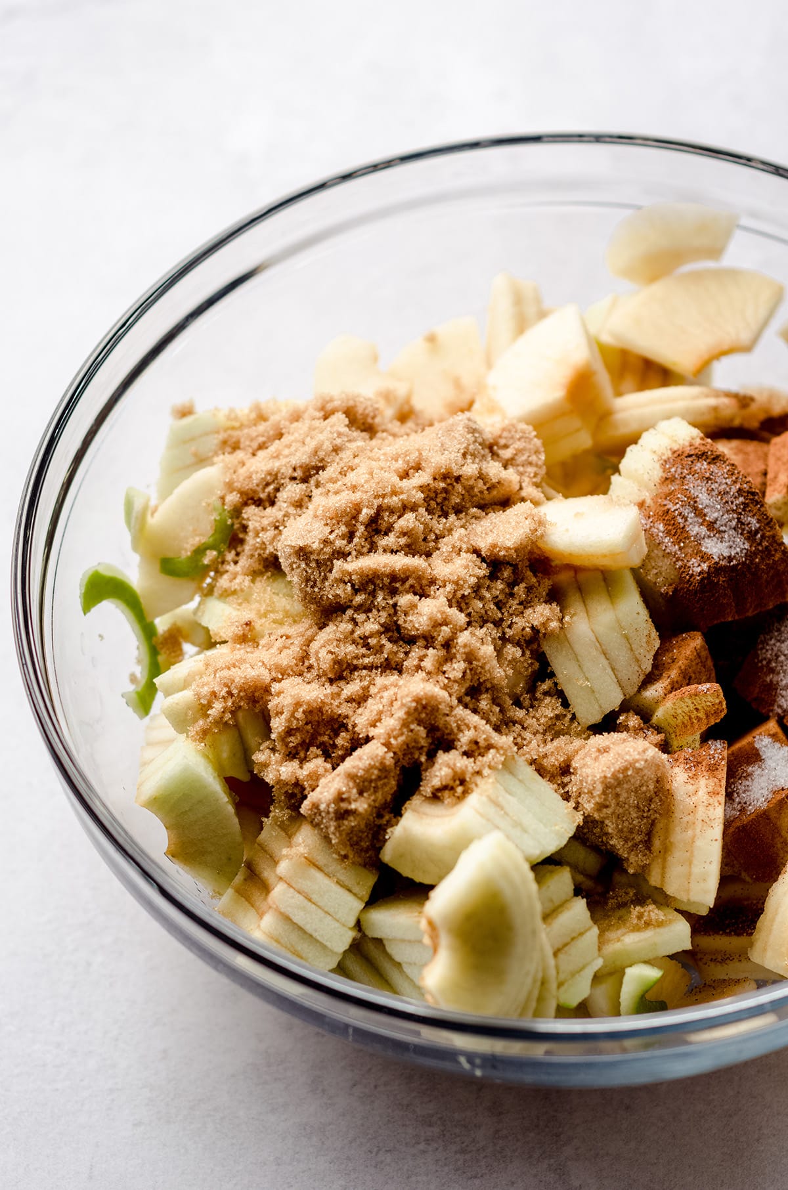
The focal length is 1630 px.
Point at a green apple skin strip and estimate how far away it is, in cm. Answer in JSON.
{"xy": [142, 626], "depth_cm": 47.1}
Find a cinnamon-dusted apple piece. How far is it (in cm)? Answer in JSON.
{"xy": [695, 316], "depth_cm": 49.6}
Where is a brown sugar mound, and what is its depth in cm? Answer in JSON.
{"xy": [386, 609], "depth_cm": 41.7}
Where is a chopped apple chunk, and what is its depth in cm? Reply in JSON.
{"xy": [667, 240], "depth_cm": 50.6}
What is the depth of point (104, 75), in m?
0.653
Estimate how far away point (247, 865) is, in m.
0.418
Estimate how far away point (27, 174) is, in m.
0.627
